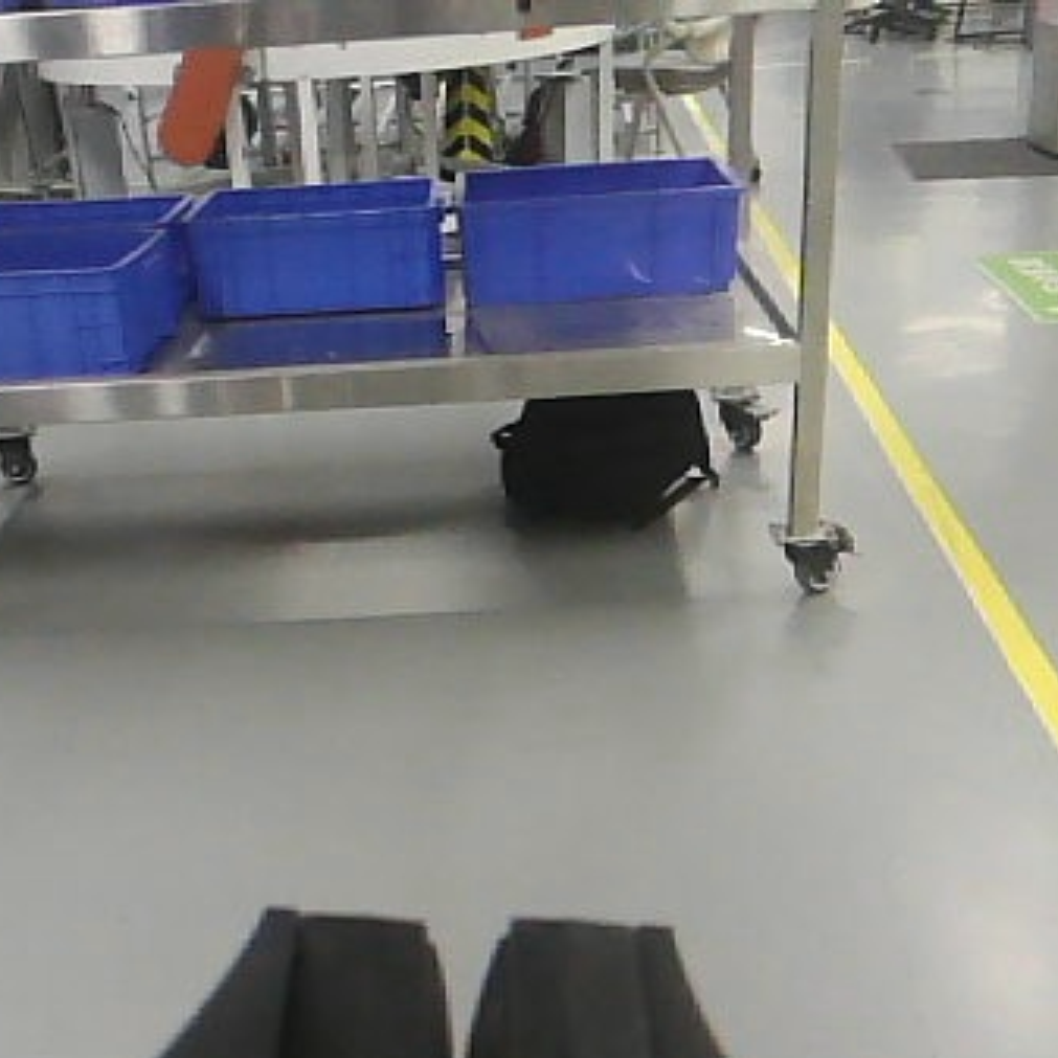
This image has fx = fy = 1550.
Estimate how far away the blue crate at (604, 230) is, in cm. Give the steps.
Physical size ≈ 42.3 cm
Edges: (462, 239), (737, 223)
Size in pixels = √((737 − 462)² + (239 − 223)²) = 275 px
Distance from the camera = focal length × physical size ÷ size in pixels = 1550 × 42.3 ÷ 275 = 238.4 cm
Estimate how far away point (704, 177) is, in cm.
251.2
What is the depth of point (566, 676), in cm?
212.9
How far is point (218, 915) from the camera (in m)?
1.676
